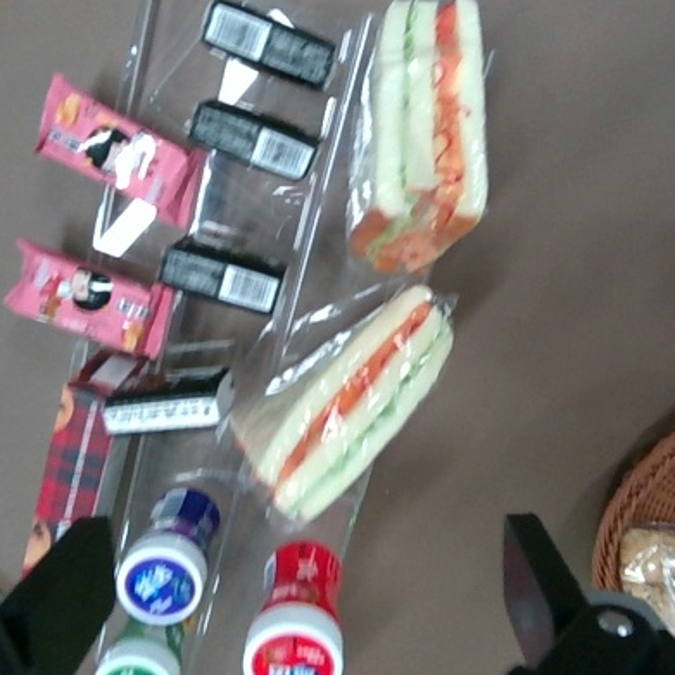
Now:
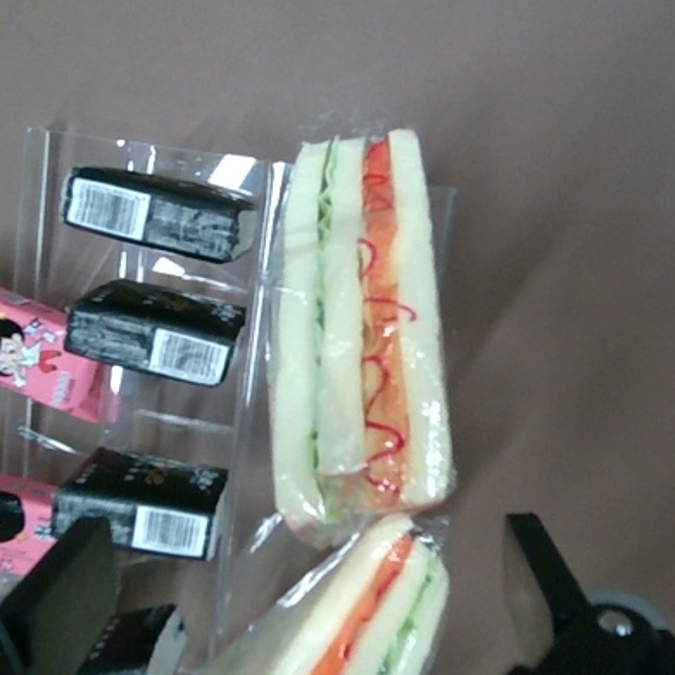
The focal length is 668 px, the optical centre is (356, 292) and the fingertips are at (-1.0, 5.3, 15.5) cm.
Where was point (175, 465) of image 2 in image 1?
[248, 251]
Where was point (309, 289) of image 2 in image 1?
[399, 88]
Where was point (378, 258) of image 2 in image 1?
[447, 75]
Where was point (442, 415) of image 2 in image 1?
[484, 169]
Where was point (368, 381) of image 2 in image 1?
[437, 146]
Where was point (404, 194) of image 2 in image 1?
[466, 38]
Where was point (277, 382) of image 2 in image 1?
[376, 139]
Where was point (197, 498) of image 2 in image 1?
[270, 269]
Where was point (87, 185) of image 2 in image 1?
[224, 11]
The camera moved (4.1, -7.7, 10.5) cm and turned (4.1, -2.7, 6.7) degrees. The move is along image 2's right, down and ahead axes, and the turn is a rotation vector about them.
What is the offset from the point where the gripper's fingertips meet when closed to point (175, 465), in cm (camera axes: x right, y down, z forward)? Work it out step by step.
Same point in image 1: (248, 251)
Lens distortion: small
Corrected for the turn = (248, 251) rotated by (-4.1, 2.7, -6.7) degrees = (279, 310)
Disparity in y = 310 − 465 = -155 px
Pixels from centre = 310 − 292 = 18 px
Depth = (focal length × move down − pixels from centre × move ahead) / disparity = (668 × (-7.7) − 18 × 10.5) / (-155) = (-5143.6 − 189) / (-155) = -5332.6 / (-155) = 34.4 cm
Right of the camera = (x − centre x) × depth / focal length = (175 − 356) × 34.4 / 668 = -9.3 cm
Down from the camera = (y − centre y) × depth / focal length = (465 − 292) × 34.4 / 668 = 8.9 cm
From the fingertips = (right, down, depth) − fingertips = (-9.3, 8.9, 34.4) − (-1.0, 5.3, 15.5) = (-8.3, 3.6, 18.9) cm
Would the fingertips close on that exact spot? no
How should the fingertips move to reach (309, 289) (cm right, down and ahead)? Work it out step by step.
Same point in image 1: (399, 88)
Lens distortion: small
Corrected for the turn = (399, 88) rotated by (-4.1, 2.7, -6.7) degrees = (409, 133)
Disparity in y = 133 − 289 = -156 px
Pixels from centre = 133 − 292 = -159 px
Depth = (focal length × move down − pixels from centre × move ahead) / disparity = (668 × (-7.7) − (-159) × 10.5) / (-156) = (-5143.6 − (-1669.5)) / (-156) = -3474.1 / (-156) = 22.3 cm
Right of the camera = (x − centre x) × depth / focal length = (309 − 356) × 22.3 / 668 = -1.6 cm
Down from the camera = (y − centre y) × depth / focal length = (289 − 292) × 22.3 / 668 = -0.1 cm
From the fingertips = (right, down, depth) − fingertips = (-1.6, -0.1, 22.3) − (-1.0, 5.3, 15.5) = (-0.6, -5.4, 6.8) cm
Would the fingertips close on that exact spot? no
